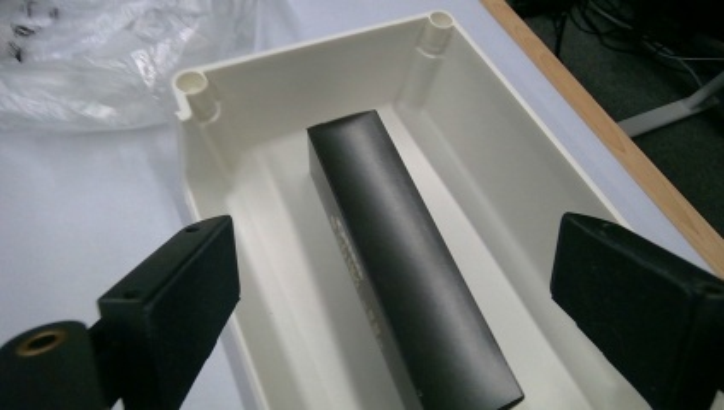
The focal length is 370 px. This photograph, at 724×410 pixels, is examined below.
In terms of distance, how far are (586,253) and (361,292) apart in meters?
0.16

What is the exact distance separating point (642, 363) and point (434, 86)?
259 millimetres

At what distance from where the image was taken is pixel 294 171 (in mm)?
282

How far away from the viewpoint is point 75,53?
0.30 metres

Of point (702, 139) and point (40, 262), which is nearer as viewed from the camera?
point (40, 262)

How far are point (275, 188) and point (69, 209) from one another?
0.14 meters

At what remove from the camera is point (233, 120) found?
252 mm

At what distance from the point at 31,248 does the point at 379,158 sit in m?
0.23

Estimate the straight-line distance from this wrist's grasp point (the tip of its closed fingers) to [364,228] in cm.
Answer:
9.0

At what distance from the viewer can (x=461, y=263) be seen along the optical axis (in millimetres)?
268

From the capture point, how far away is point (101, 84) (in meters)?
0.23

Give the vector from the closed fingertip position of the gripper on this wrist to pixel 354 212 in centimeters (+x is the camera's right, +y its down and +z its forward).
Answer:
(-1.3, -0.2, 9.3)

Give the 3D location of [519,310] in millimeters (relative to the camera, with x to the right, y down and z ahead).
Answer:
(111, 74, 258)

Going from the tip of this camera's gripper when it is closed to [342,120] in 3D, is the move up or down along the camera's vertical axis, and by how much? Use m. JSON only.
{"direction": "up", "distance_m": 0.060}

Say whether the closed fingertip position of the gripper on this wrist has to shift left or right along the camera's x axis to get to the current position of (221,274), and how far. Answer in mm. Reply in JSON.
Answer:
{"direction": "left", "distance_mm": 41}

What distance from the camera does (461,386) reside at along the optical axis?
0.17m

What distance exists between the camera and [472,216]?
0.29 meters

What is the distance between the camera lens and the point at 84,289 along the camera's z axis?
0.23 metres

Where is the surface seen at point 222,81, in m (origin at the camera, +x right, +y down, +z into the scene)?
(-0.084, -0.075, 0.224)

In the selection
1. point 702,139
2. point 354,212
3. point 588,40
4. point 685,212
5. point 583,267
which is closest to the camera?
point 583,267

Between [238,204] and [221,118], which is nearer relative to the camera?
[221,118]

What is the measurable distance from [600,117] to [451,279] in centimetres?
30.0

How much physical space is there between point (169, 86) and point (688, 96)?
1.97m

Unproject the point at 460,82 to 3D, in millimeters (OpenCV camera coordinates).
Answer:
(72, -89, 272)

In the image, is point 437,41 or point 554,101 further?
point 554,101

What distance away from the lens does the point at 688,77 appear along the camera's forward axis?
156.3 cm

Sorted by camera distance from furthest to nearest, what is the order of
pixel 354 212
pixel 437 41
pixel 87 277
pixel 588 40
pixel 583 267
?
pixel 588 40
pixel 437 41
pixel 87 277
pixel 354 212
pixel 583 267
